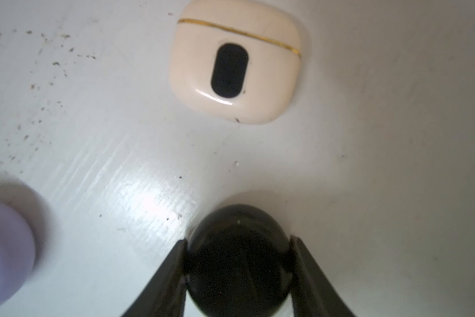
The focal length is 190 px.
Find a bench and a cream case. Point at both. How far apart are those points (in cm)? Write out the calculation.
Bench: at (400, 168), depth: about 9.7 cm
Cream case: at (235, 58), depth: about 7.2 cm
Offset across the image: about 9.3 cm
Depth offset = 9.7 - 7.2 = 2.5 cm
Straight-line distance = sqrt(offset across the image^2 + depth offset^2) = sqrt(9.3^2 + 2.5^2) = 9.6 cm
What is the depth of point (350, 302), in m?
0.101
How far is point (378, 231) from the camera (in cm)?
9.9
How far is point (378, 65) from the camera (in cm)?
9.4
